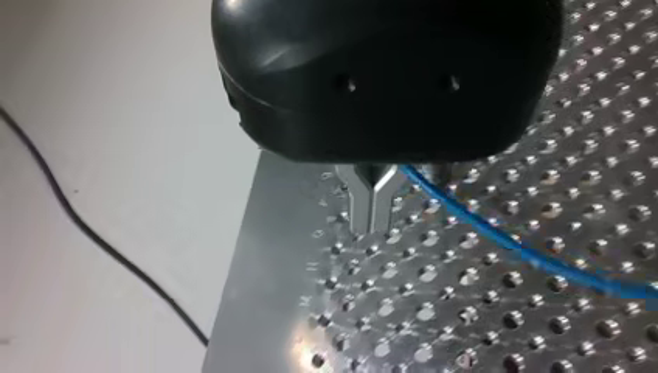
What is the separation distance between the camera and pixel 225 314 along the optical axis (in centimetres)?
26.0

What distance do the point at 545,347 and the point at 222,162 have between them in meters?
0.218

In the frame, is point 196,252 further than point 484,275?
Yes

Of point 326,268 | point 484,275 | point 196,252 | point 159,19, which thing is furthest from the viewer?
point 159,19

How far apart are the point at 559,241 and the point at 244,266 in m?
0.169

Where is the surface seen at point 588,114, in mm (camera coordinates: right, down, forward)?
(144, -49, 267)

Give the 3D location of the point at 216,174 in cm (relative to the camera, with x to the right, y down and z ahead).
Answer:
(-7.8, -1.7, 31.2)

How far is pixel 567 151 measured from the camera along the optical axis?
26.0 centimetres

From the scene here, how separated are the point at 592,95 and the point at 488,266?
0.402ft

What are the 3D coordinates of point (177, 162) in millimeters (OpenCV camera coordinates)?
(-109, -27, 329)

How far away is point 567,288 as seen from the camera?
22.6 centimetres

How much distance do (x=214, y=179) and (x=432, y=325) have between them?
16.7 cm

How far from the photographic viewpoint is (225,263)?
0.910 ft

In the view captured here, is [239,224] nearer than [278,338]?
No

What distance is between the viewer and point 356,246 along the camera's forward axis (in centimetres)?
26.2

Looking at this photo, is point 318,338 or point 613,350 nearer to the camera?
point 613,350

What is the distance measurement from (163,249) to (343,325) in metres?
0.127

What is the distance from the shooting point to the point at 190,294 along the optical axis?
0.895 ft

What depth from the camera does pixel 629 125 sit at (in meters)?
0.259

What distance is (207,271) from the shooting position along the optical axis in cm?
27.8

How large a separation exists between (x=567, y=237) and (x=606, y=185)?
0.036 meters

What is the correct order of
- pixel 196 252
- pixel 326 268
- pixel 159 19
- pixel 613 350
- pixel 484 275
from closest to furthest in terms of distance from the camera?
pixel 613 350
pixel 484 275
pixel 326 268
pixel 196 252
pixel 159 19

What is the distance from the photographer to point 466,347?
22.3 centimetres
